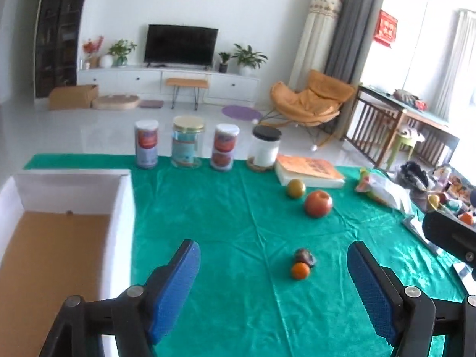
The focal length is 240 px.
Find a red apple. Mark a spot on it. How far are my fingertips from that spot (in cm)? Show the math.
Where the fingertips would meet: at (271, 242), depth ≈ 13.1 cm
Red apple: at (318, 202), depth ≈ 54.3 cm
Ahead = object depth − fingertip depth = 54.3 − 13.1 = 41.2 cm
Right of the fingertips ≈ 10.8 cm
Down from the fingertips ≈ 1.7 cm
Total distance = √(ahead² + right² + down²) = √(41.2² + 10.8² + 1.7²) = 42.6 cm
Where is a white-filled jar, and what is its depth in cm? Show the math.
Position in the image: (265, 137)
Opposite edges: (259, 170), (268, 126)
Size in pixels = √((268 − 259)² + (170 − 126)²) = 45 px
Physical size ≈ 13.0 cm
Depth = focal length × physical size ÷ size in pixels = 240 × 13.0 ÷ 45 = 69.3 cm
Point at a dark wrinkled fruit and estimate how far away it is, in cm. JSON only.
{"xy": [303, 254], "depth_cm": 41.9}
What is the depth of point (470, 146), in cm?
228.0
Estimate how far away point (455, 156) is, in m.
2.45
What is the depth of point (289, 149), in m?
2.07
